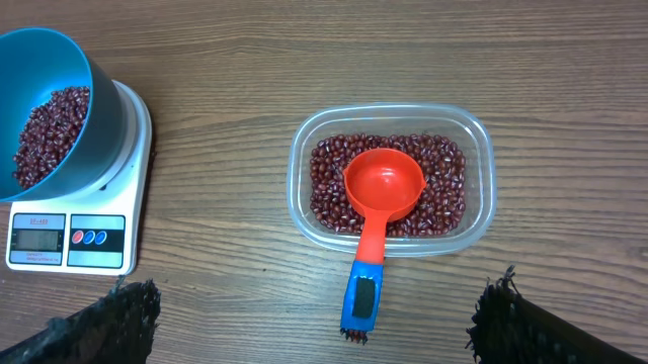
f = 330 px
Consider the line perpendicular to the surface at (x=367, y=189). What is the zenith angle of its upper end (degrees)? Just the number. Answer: 19
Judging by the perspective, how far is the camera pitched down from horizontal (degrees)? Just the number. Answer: 74
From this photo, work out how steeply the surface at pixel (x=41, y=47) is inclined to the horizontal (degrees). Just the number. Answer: 77
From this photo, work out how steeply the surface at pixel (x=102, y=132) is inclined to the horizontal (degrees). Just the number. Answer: 75
